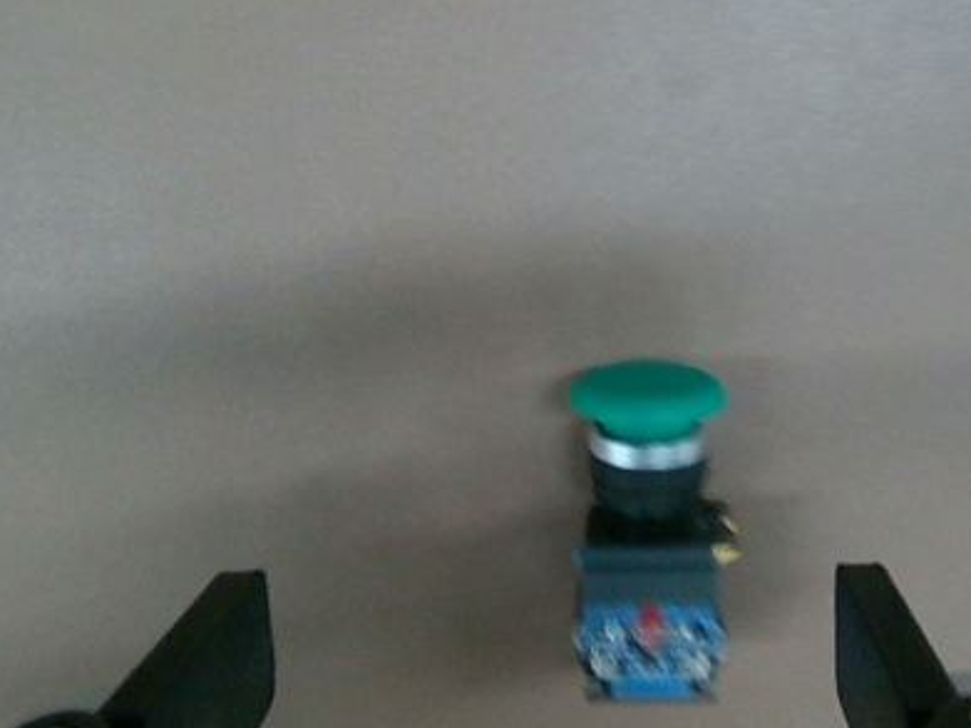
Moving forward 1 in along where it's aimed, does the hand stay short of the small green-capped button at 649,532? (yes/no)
Yes.

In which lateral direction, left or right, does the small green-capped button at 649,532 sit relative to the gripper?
Right, I think.

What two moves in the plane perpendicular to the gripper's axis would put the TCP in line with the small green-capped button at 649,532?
Move 0.8 in to the right and 0.8 in down.

